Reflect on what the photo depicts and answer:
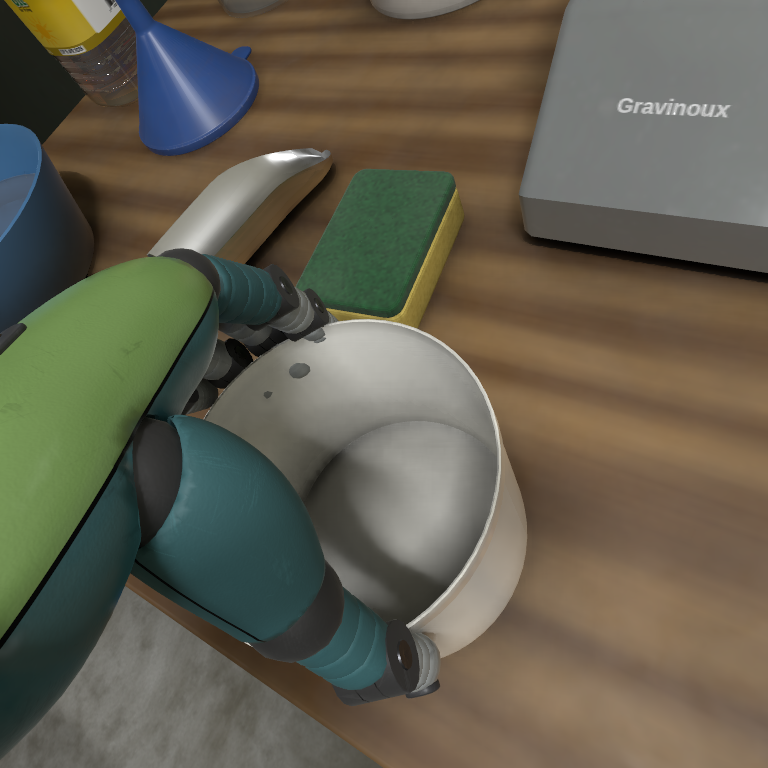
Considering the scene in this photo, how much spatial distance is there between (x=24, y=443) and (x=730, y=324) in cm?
27.6

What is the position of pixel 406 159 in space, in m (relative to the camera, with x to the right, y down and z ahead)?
(0.015, -0.149, 0.383)

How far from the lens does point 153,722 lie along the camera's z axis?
113.6 centimetres

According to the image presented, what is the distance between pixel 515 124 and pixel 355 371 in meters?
0.227

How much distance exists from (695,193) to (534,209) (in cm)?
7.1

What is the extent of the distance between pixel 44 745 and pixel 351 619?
1443 millimetres

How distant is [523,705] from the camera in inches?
8.53

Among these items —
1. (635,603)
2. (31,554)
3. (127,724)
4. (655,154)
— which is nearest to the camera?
(31,554)

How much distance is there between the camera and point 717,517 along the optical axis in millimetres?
225

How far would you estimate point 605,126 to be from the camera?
261 mm

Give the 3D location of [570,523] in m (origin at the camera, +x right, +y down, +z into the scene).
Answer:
(0.078, 0.058, 0.242)

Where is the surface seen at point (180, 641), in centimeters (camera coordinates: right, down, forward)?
(-42.2, 53.4, 119.8)

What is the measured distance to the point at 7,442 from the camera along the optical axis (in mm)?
76

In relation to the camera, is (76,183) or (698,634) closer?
(698,634)

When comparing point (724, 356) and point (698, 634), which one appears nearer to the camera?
point (698, 634)

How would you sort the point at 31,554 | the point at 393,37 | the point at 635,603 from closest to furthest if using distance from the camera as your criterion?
the point at 31,554, the point at 635,603, the point at 393,37

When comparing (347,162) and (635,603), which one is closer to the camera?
(635,603)

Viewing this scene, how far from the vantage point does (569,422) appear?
0.262m

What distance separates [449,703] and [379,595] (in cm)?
4.8

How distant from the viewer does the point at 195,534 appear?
0.307ft

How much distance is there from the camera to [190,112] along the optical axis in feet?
1.501

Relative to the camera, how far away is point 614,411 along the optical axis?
0.846ft

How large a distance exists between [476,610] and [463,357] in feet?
0.460
